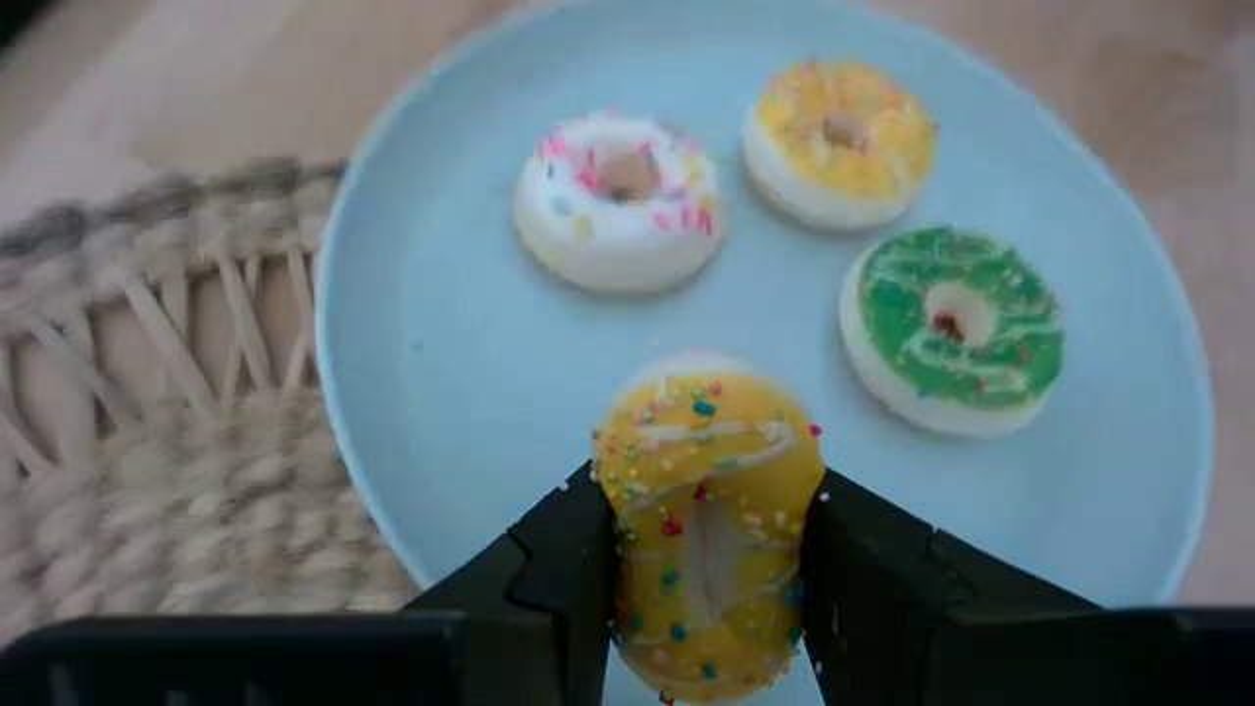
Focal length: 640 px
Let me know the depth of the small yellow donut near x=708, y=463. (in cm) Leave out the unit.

8.1

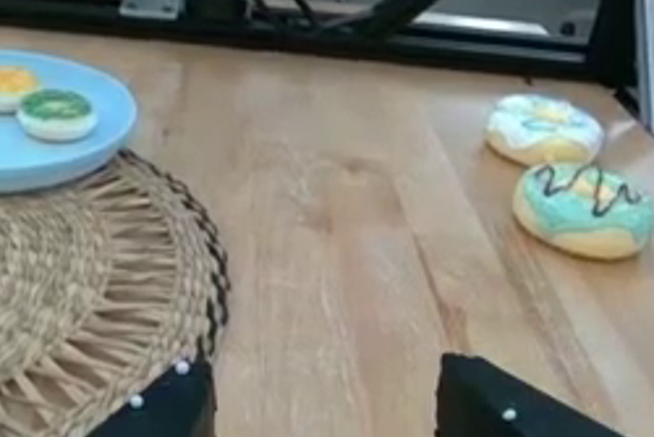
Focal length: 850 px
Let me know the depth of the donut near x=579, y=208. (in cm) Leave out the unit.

48.8

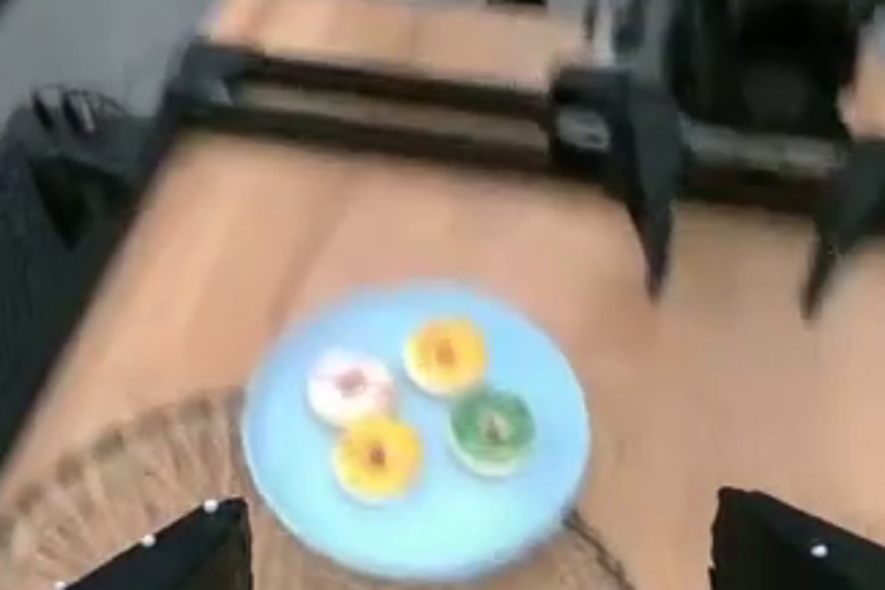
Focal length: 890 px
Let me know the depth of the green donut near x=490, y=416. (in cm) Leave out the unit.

46.9

